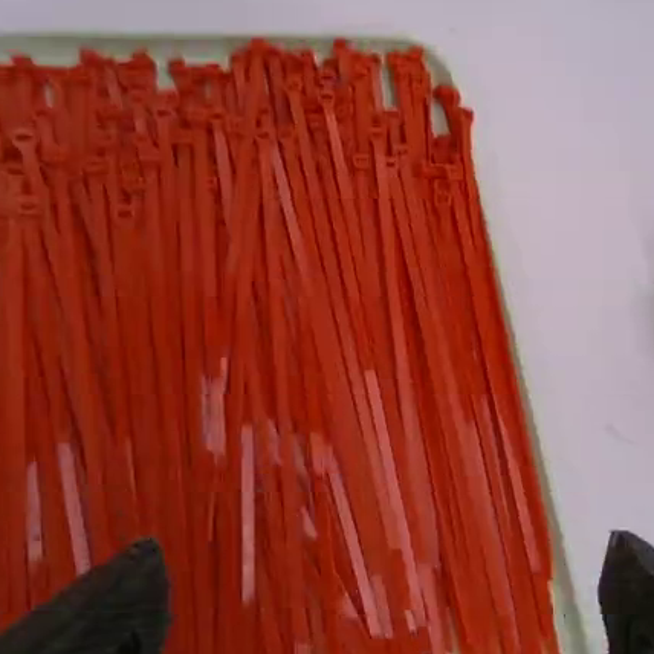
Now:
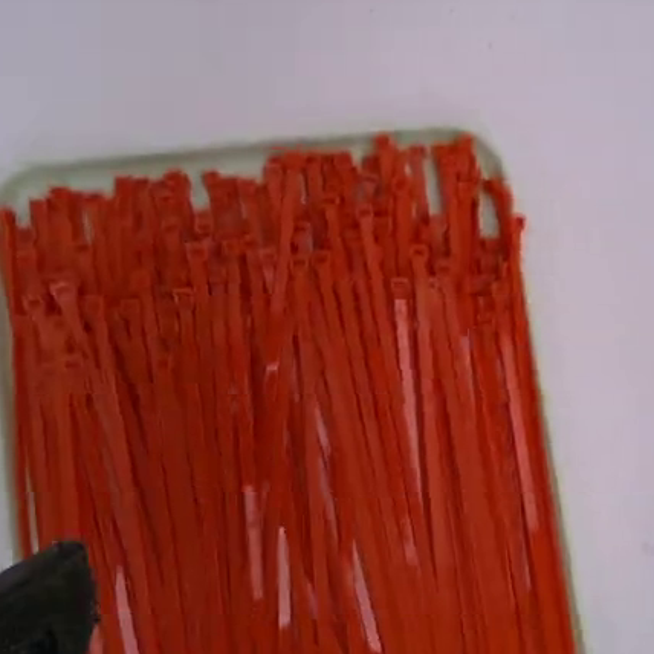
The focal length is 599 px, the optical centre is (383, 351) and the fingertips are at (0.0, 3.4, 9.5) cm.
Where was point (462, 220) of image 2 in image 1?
[416, 114]
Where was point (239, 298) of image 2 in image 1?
[205, 159]
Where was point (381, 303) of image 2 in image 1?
[343, 172]
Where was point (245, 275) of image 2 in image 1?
[211, 143]
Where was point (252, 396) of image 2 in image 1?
[217, 249]
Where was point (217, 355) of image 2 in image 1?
[182, 210]
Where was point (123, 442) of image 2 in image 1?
[76, 291]
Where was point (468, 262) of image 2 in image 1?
[423, 148]
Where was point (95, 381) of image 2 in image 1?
[51, 229]
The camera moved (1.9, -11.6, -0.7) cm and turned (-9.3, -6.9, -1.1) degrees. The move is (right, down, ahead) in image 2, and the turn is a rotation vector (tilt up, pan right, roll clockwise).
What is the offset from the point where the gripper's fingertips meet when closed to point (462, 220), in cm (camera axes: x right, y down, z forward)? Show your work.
In image 1: (416, 114)
Lens distortion: small
Without the rotation = (416, 114) rotated by (9.3, 6.9, 1.1) degrees = (501, -11)
Disparity in y = -11 - 220 = -231 px
Pixels from centre = -11 - 351 = -362 px
Depth = (focal length · move down - pixels from centre · move ahead) / disparity = (599 · (-11.6) - (-362) · (-0.7)) / (-231) = (-6948.4 - 253.4) / (-231) = -7201.8 / (-231) = 31.2 cm
Right of the camera = (x - centre x) · depth / focal length = (462 - 383) · 31.2 / 599 = 4.1 cm
Down from the camera = (y - centre y) · depth / focal length = (220 - 351) · 31.2 / 599 = -6.8 cm
Offset = (right, down, depth) - fingertips = (4.1, -6.8, 31.2) - (0.0, 3.4, 9.5) = (4.1, -10.2, 21.7) cm
Between the fingers? no
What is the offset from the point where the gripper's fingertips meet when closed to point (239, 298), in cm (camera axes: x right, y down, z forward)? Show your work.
In image 1: (205, 159)
Lens distortion: small
Without the rotation = (205, 159) rotated by (9.3, 6.9, 1.1) degrees = (277, 49)
Disparity in y = 49 - 298 = -249 px
Pixels from centre = 49 - 351 = -302 px
Depth = (focal length · move down - pixels from centre · move ahead) / disparity = (599 · (-11.6) - (-302) · (-0.7)) / (-249) = (-6948.4 - 211.4) / (-249) = -7159.8 / (-249) = 28.8 cm
Right of the camera = (x - centre x) · depth / focal length = (239 - 383) · 28.8 / 599 = -6.9 cm
Down from the camera = (y - centre y) · depth / focal length = (298 - 351) · 28.8 / 599 = -2.5 cm
Offset = (right, down, depth) - fingertips = (-6.9, -2.5, 28.8) - (0.0, 3.4, 9.5) = (-6.9, -5.9, 19.3) cm
Between the fingers? no
